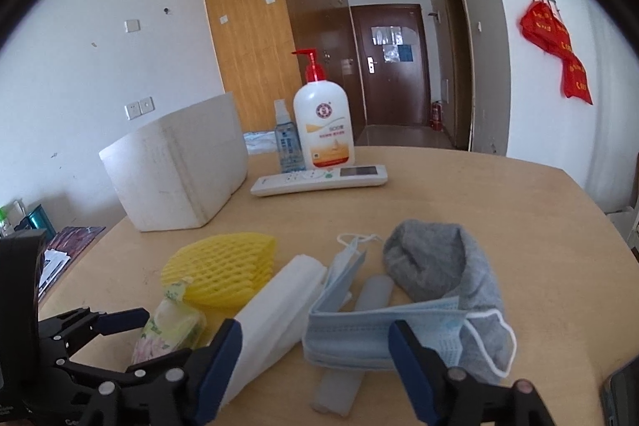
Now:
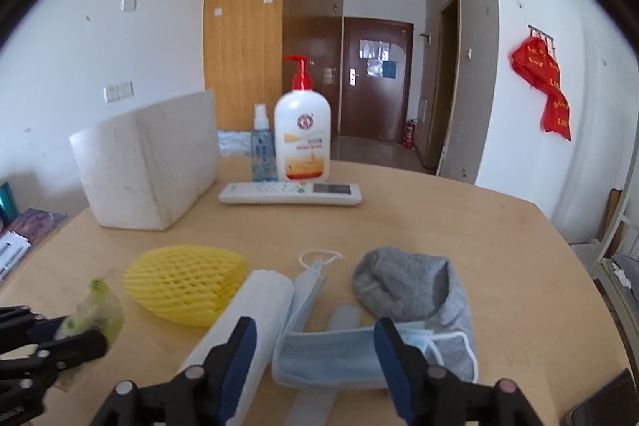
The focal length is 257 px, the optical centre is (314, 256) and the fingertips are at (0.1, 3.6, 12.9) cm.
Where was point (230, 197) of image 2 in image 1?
[261, 189]
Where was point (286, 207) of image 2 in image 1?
[315, 193]
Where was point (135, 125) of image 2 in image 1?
[162, 132]
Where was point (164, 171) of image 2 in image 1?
[196, 172]
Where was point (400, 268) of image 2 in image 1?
[421, 239]
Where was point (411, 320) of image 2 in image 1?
[437, 292]
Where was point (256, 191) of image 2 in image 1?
[285, 181]
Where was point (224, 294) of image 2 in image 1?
[259, 274]
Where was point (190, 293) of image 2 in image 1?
[227, 276]
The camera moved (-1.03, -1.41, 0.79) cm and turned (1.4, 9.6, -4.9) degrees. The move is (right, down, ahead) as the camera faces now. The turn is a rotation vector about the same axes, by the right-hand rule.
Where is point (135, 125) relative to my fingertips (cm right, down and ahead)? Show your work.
In image 1: (162, 132)
Lens distortion: too large to triangulate
Depth ≈ 19.5 cm
Right of the camera ≈ -19.0 cm
Down from the camera ≈ -13.9 cm
From the fingertips = (right, down, depth) − fingertips = (-19.0, -13.9, 19.5) − (0.1, 3.6, 12.9) = (-19.1, -17.5, 6.6) cm
Would the fingertips close on that exact spot? no
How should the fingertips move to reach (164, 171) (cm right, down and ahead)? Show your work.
In image 1: (196, 172)
Lens distortion: too large to triangulate
Depth ≈ 25.9 cm
Right of the camera ≈ -18.2 cm
Down from the camera ≈ -10.3 cm
From the fingertips = (right, down, depth) − fingertips = (-18.2, -10.3, 25.9) − (0.1, 3.6, 12.9) = (-18.3, -13.9, 13.0) cm
Would the fingertips close on that exact spot? no
